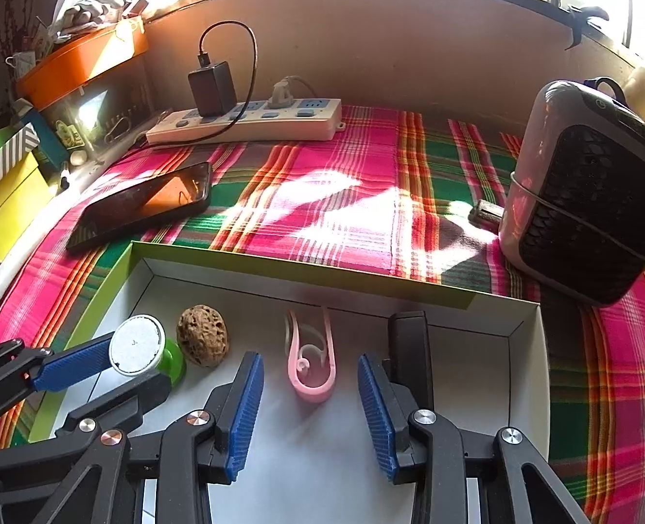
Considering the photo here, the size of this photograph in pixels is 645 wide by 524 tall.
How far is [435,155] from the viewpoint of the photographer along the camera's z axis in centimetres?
28.1

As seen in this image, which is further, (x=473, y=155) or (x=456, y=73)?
(x=456, y=73)

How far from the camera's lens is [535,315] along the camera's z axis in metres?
0.119

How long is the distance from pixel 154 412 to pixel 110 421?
0.052m

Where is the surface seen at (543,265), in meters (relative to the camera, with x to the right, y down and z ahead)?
(0.141, -0.001, 0.153)

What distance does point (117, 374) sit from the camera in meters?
0.142

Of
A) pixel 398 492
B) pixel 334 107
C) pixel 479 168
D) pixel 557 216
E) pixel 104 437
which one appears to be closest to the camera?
pixel 104 437

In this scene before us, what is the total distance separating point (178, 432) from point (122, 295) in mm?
134

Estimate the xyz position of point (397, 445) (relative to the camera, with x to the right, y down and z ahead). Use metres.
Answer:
(0.021, 0.049, 0.068)

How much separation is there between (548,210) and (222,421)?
0.601 feet

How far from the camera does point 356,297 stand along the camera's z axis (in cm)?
15.1

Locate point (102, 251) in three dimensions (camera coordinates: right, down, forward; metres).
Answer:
(-0.196, -0.013, 0.217)

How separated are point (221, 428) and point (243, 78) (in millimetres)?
502

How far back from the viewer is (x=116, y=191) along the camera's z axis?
0.281 meters

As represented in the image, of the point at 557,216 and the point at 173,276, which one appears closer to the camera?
the point at 557,216

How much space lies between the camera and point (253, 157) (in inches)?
11.46

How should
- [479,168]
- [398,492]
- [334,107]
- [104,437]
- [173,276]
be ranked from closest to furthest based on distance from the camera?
[104,437]
[398,492]
[173,276]
[479,168]
[334,107]

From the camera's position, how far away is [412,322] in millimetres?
128

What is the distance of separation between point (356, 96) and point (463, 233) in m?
0.303

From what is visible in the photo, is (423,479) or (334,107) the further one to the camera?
(334,107)

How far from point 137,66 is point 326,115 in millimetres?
398

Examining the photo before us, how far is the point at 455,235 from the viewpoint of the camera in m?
0.202

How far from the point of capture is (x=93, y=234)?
21.9 cm
